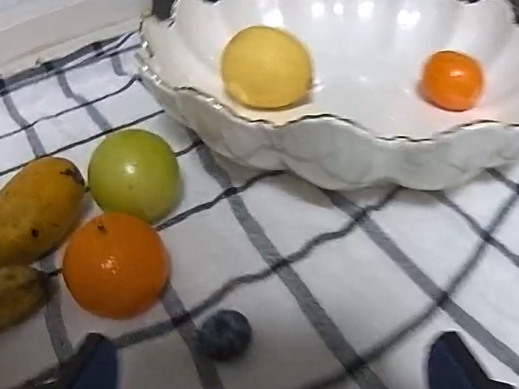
- where is the small orange at (450, 80) relative to the big orange at (114, 265) in camera left/right, up/down, forward/back terms?
- Right 183 mm, up 109 mm, forward 107 mm
- If the robot picked up the small dark blue berry, would it need to carry it left or right to reach the small orange at (450, 80)?
- Right
- Looking at the picture, would you say the white scalloped bowl at (363, 153) is left or right of the small dark blue berry?
- Right
- Assuming the green apple stays put, should the yellow lemon be carried down or up in the picture to reach it?
- Down
- which direction in depth does the small dark blue berry travel to get to the yellow lemon: farther from the camera or closer to it?
- Farther
- In the picture, would the mango be moved right or left to get to the green apple?
- Right
- Left or right: which way does the yellow lemon travel to reach the green apple in this shot?
- Left
